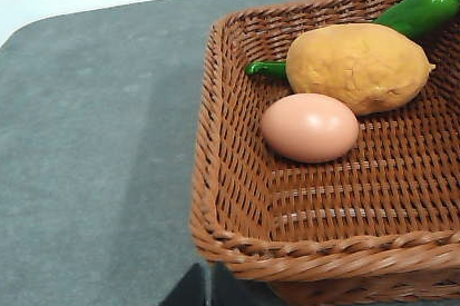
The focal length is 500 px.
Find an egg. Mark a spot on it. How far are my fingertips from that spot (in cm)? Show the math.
Where the fingertips would meet: at (213, 277), depth ≈ 12.3 cm
Egg: at (311, 127), depth ≈ 30.1 cm
Ahead = object depth − fingertip depth = 30.1 − 12.3 = 17.8 cm
Right of the fingertips ≈ 6.0 cm
Down from the fingertips ≈ -4.7 cm
Distance = √(ahead² + right² + down²) = √(17.8² + 6.0² + (-4.7)²) = 19.4 cm
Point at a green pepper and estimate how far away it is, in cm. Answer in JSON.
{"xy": [423, 6], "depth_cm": 36.2}
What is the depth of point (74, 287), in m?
0.284
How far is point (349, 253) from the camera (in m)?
0.193
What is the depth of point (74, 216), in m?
0.337
